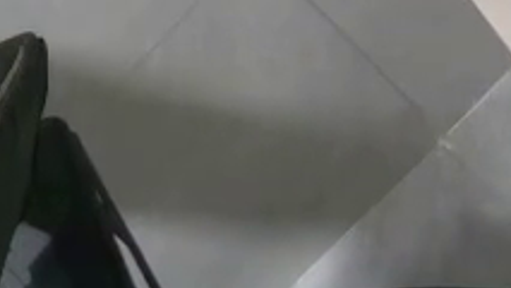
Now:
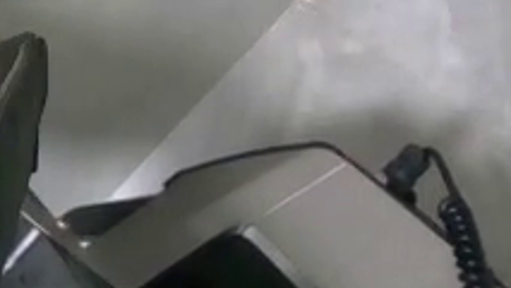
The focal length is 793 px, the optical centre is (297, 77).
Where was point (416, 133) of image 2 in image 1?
out of view
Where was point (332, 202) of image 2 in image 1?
out of view
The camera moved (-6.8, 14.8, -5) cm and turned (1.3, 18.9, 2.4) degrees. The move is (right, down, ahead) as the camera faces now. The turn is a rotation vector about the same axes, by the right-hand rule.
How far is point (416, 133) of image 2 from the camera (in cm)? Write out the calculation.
In image 1: out of view, so can't triangulate
Estimated depth ≈ 87.5 cm
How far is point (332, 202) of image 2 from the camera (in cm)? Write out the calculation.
In image 1: out of view, so can't triangulate
Estimated depth ≈ 78.2 cm
